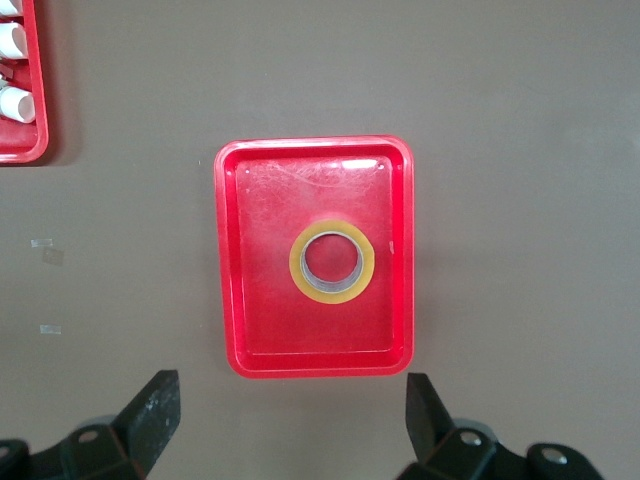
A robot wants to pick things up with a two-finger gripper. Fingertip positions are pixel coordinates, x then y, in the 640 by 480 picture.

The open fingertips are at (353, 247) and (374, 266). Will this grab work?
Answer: No

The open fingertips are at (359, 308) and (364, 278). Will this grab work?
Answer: No

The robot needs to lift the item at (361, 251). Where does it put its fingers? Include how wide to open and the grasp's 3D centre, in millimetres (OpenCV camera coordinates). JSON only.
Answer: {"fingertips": [[349, 257], [378, 256]], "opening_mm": 41, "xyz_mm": [58, 22, 545]}

